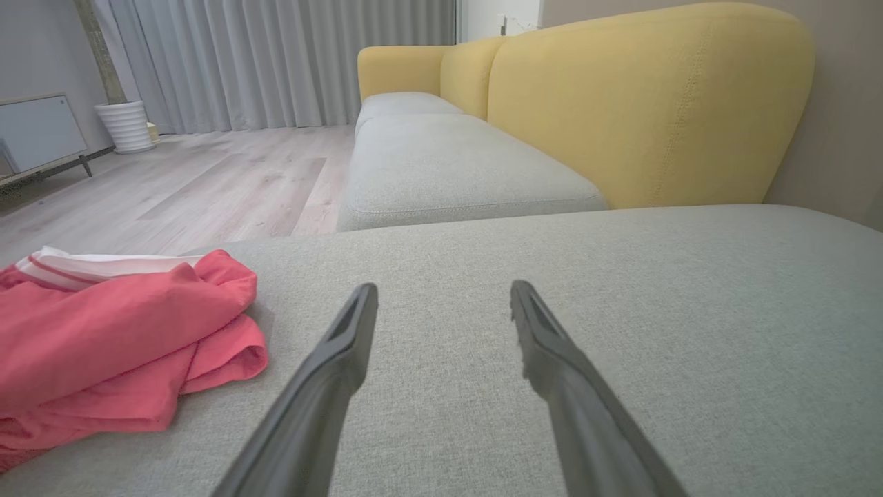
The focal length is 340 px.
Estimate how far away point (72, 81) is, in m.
2.23
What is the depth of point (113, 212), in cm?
150.5
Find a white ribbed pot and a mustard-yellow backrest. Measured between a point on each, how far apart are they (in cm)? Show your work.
White ribbed pot: at (125, 125), depth: about 251.1 cm
Mustard-yellow backrest: at (648, 103), depth: about 63.1 cm
Difference in the image plane: about 295.8 cm
Depth difference = 251.1 - 63.1 = 188.0 cm
Total distance = sqrt(difference in the image plane^2 + depth difference^2) = sqrt(295.8^2 + 188.0^2) = 350.5 cm
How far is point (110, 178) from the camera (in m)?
1.98
